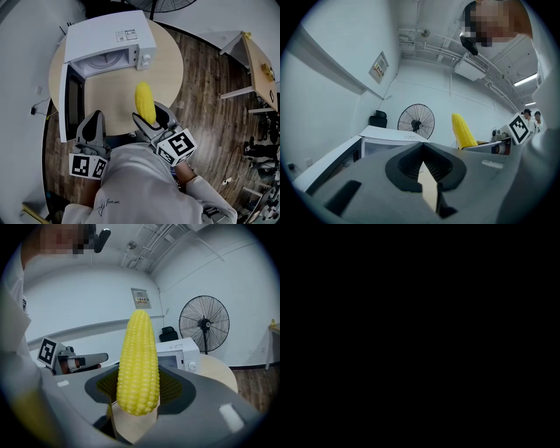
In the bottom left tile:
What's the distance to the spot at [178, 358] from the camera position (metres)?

0.323 m

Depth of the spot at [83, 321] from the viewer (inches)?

33.1 in

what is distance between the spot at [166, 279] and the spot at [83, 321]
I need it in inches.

83.2 in

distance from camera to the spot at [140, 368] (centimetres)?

7.6 cm

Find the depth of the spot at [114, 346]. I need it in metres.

1.166 m

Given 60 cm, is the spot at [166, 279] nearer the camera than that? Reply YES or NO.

NO

